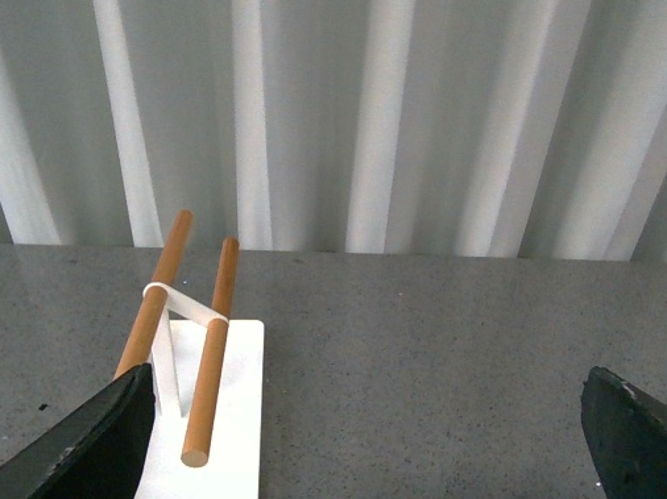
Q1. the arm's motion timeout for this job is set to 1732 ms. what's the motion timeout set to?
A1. 1732 ms

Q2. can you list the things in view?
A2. two wooden rods, white stand, curtain, dark tabletop, gripper fingers

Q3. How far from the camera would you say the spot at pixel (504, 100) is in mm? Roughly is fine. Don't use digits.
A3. six hundred twenty-nine millimetres

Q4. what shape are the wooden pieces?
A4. long, thin cylinders

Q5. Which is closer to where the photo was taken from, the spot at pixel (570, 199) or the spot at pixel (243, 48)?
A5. the spot at pixel (243, 48)

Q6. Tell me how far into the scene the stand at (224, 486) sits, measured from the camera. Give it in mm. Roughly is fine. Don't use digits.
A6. three hundred eighty millimetres

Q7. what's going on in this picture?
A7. two brown wooden rods rest on a white holder on a dark grey surface, with a pale curtain behind and black gripper fingers at the edges.

